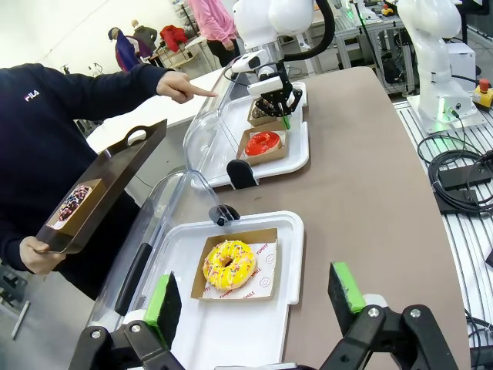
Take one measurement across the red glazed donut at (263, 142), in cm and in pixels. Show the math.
True span ≈ 9.0 cm
Edges: (245, 151), (277, 134)
Span in pixels = √((277 − 245)² + (151 − 134)²) = 36 px
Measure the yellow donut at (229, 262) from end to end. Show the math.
True span ≈ 9.1 cm
Edges: (210, 283), (248, 245)
Span in pixels = √((248 − 210)² + (283 − 245)²) = 54 px
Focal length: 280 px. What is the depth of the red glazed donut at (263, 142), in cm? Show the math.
Distance from the camera = focal length × true span ÷ span in pixels = 280 × 9.0 ÷ 36 = 70.0 cm
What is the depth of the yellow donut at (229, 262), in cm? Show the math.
Distance from the camera = focal length × true span ÷ span in pixels = 280 × 9.1 ÷ 54 = 47.2 cm
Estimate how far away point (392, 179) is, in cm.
49.0
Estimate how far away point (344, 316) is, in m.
0.104
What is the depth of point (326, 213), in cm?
50.1
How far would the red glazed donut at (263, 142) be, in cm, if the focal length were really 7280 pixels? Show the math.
Distance from the camera = focal length × true span ÷ span in pixels = 7280 × 9.0 ÷ 36 = 1820.0 cm
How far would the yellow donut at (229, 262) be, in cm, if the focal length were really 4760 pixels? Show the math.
Distance from the camera = focal length × true span ÷ span in pixels = 4760 × 9.1 ÷ 54 = 802.1 cm
